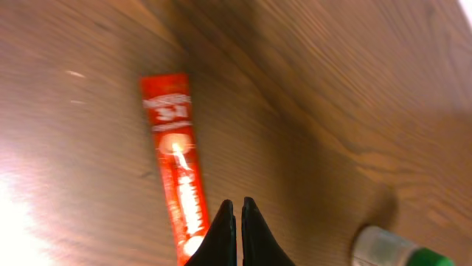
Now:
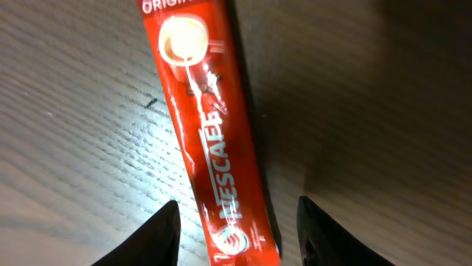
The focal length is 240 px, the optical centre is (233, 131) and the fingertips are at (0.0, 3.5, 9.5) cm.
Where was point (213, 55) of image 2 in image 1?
[190, 150]
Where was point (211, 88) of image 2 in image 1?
[188, 165]
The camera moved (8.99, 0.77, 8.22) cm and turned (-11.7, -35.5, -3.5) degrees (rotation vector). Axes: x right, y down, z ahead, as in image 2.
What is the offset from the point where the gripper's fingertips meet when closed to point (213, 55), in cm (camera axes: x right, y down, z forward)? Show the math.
In image 1: (190, 150)
Lens distortion: small
With the camera's turn undone = (190, 150) rotated by (11.7, 35.5, 3.5) degrees = (348, 101)
Disparity in x = 348 - 213 = 135 px
Pixels from centre = 348 - 233 = 115 px
Depth = (focal length * move right - pixels from centre * move ahead) / disparity = (240 * 8.99 - 115 * 8.22) / 135 = (2157.6 - 945.3) / 135 = 1212.3 / 135 = 9.0 cm
Right of the camera = (x - centre x) * depth / focal length = (213 - 233) * 9.0 / 240 = -0.8 cm
Down from the camera = (y - centre y) * depth / focal length = (55 - 131) * 9.0 / 240 = -2.9 cm
From the fingertips = (right, down, depth) - fingertips = (-0.8, -2.9, 9.0) - (0.0, 3.5, 9.5) = (-0.8, -6.4, -0.5) cm
Between the fingers? no
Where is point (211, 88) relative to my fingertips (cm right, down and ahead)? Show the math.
In image 1: (188, 165)
Lens distortion: small
With the camera's turn undone = (188, 165) rotated by (11.7, 35.5, 3.5) degrees = (344, 117)
Disparity in x = 344 - 211 = 133 px
Pixels from centre = 344 - 233 = 111 px
Depth = (focal length * move right - pixels from centre * move ahead) / disparity = (240 * 8.99 - 111 * 8.22) / 133 = (2157.6 - 912.42) / 133 = 1245.18 / 133 = 9.4 cm
Right of the camera = (x - centre x) * depth / focal length = (211 - 233) * 9.4 / 240 = -0.9 cm
Down from the camera = (y - centre y) * depth / focal length = (88 - 131) * 9.4 / 240 = -1.7 cm
From the fingertips = (right, down, depth) - fingertips = (-0.9, -1.7, 9.4) - (0.0, 3.5, 9.5) = (-0.9, -5.2, -0.1) cm
Between the fingers? no
